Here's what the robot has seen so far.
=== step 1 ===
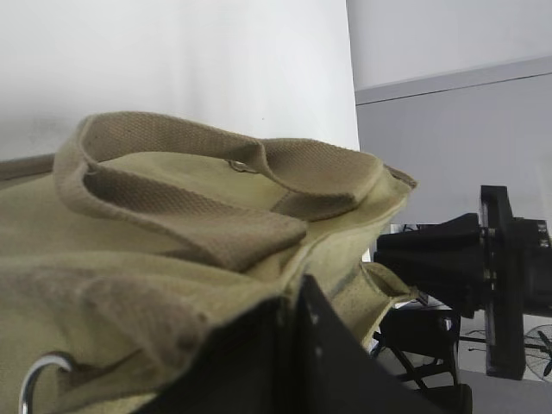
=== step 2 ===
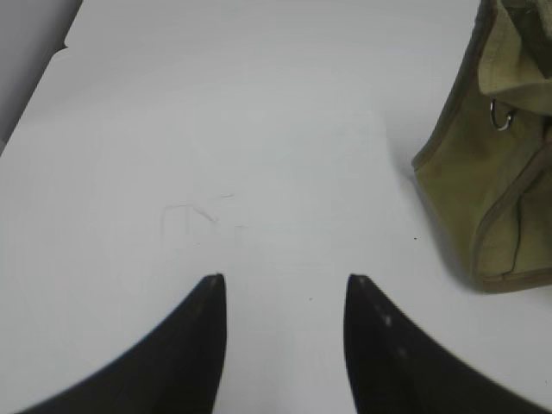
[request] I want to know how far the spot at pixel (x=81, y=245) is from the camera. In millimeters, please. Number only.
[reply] 429
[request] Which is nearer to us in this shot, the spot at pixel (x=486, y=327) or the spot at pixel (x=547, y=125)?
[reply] spot at pixel (x=547, y=125)
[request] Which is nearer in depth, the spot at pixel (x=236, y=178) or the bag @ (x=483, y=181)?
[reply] bag @ (x=483, y=181)
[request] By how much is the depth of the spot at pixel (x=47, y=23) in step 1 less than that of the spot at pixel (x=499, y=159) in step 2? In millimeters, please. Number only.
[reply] 86
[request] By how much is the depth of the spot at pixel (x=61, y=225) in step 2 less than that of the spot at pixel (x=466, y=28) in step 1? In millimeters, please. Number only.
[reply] 263
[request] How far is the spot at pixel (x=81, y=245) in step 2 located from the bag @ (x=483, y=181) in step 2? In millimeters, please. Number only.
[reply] 386
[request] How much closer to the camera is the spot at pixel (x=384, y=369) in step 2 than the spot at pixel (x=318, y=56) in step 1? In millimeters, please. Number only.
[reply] 509
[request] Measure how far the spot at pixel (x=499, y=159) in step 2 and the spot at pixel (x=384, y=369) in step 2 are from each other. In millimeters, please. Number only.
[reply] 322
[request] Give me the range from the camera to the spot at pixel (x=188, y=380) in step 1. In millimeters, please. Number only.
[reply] 69
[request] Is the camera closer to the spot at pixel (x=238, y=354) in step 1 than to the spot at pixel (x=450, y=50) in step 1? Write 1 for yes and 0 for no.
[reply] 1
